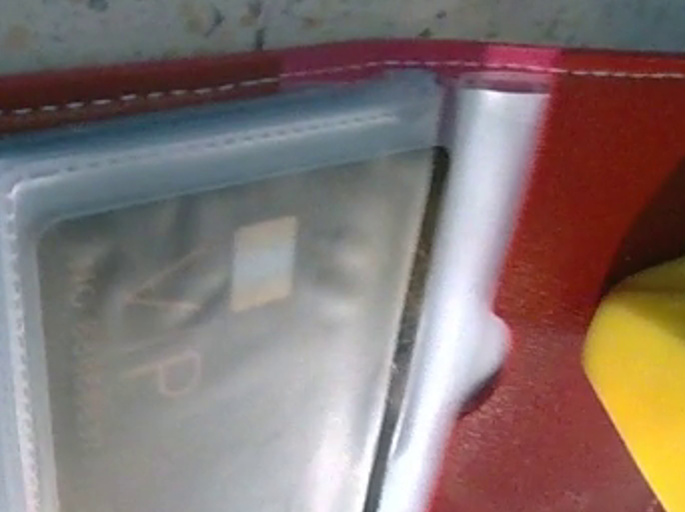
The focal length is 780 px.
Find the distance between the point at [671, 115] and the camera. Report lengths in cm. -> 12.2 cm
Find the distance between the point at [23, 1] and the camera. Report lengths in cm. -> 7.2 cm
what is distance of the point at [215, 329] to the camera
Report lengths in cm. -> 9.1 cm
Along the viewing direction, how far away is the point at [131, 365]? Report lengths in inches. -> 3.4 in
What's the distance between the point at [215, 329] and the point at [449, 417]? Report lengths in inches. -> 2.4 in
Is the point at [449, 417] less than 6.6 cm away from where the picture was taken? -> no
